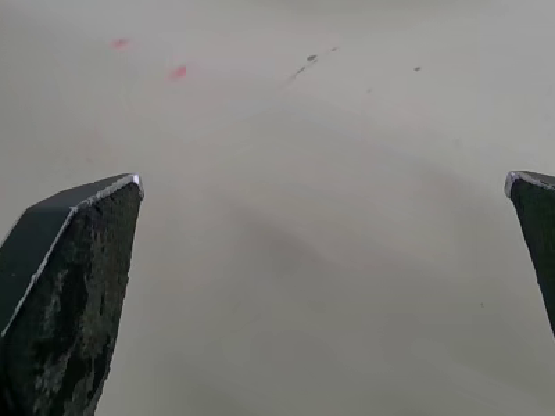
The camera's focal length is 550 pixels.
Q: distance between the surface at x=70, y=388 and the surface at x=322, y=255?
A: 34.7cm B: 70.4cm C: 17.1cm D: 8.4cm
=> D
I want to know how far the surface at x=292, y=86 is from the camera.
A: 39.6cm B: 19.2cm
=> B
From the camera's viewpoint, is the surface at x=322, y=255 closer in than the surface at x=50, y=265?
A: No B: Yes
=> A
depth from camera for the surface at x=305, y=262
A: 20.9cm B: 9.6cm C: 14.2cm
=> C
how far away is the surface at x=108, y=229 from the camera in this shot
A: 18.1cm B: 8.3cm
=> B
Based on this photo, what's the distance between the surface at x=47, y=383 and the surface at x=292, y=86?
A: 14.6cm B: 22.8cm
=> A
